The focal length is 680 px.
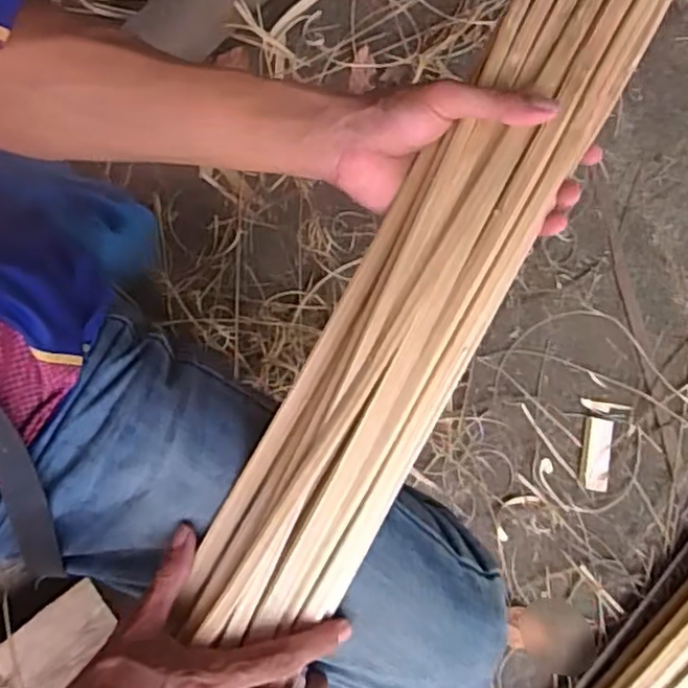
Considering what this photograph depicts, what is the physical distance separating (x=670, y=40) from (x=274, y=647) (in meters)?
0.790

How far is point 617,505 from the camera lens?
28.67 inches

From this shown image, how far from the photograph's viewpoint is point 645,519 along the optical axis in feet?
2.388

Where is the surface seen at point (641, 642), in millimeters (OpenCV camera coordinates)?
(292, 290, 700)

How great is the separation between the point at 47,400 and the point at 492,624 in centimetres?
31.7

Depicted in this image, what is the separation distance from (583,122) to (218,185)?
46.5 cm

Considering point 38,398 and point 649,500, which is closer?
point 38,398

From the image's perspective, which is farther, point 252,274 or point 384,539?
point 252,274

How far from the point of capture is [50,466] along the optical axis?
454mm

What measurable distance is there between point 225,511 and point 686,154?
2.184 feet

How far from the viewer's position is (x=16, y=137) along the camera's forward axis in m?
0.357

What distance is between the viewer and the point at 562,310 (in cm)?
74.9

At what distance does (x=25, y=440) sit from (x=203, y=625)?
0.509ft

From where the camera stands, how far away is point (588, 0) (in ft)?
1.299

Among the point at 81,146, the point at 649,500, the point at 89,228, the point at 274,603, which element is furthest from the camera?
the point at 649,500

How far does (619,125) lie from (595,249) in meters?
0.155

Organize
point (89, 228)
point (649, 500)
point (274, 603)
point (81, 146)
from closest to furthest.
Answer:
point (81, 146) → point (274, 603) → point (89, 228) → point (649, 500)

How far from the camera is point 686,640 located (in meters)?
0.693

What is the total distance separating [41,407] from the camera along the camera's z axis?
1.440 feet

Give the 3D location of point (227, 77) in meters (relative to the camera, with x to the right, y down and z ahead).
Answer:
(-0.067, -0.154, 0.381)

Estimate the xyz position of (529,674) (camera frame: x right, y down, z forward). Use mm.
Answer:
(182, 322, 704)

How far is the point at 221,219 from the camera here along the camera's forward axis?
755mm

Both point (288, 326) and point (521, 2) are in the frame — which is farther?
point (288, 326)
